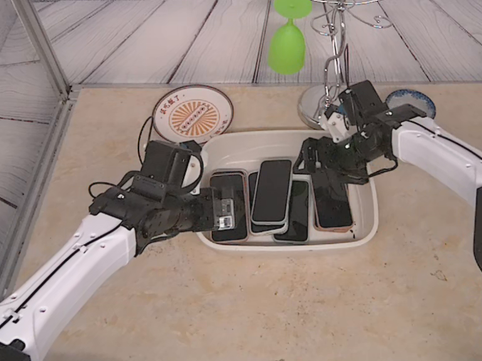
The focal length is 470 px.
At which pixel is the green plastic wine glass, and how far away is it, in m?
(286, 55), 0.997 m
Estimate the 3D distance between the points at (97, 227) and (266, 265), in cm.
45.1
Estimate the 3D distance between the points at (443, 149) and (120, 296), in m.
0.640
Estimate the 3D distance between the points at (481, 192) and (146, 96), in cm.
89.4
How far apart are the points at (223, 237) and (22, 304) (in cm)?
45.9
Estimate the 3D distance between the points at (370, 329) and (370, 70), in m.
0.651
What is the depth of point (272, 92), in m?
1.232
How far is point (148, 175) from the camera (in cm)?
64.8
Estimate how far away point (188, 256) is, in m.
0.940
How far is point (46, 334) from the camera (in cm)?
45.0
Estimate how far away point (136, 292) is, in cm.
89.4
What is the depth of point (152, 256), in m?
0.940
